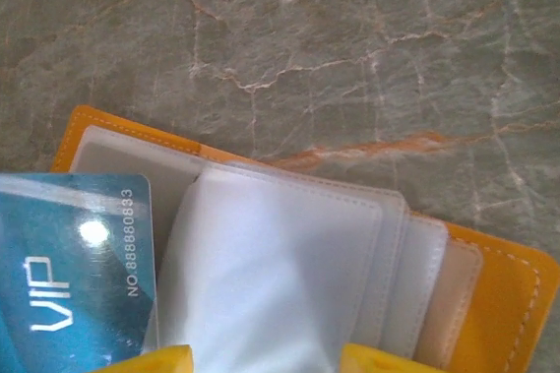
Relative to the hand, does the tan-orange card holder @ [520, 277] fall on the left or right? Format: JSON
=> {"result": "right"}
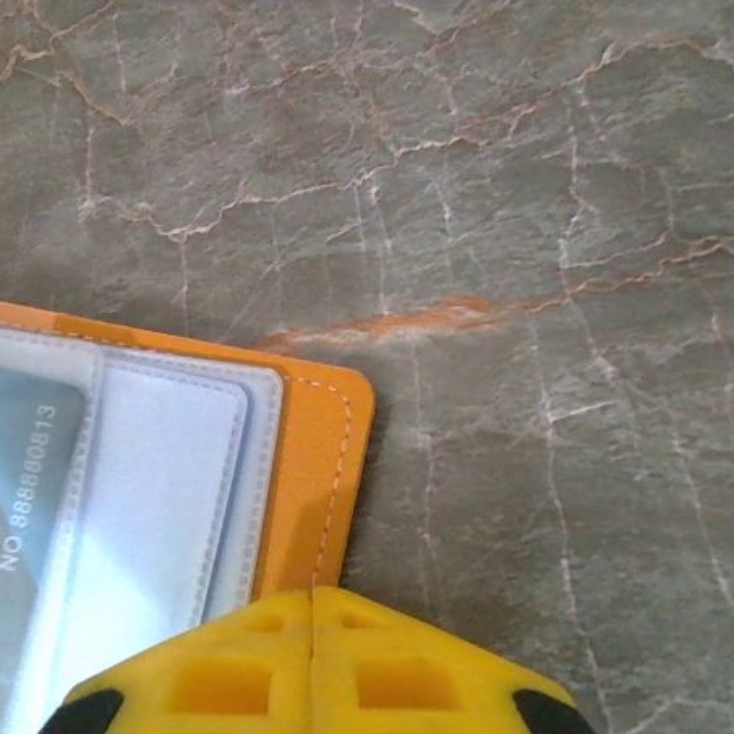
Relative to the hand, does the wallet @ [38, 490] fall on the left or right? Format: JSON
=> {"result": "left"}
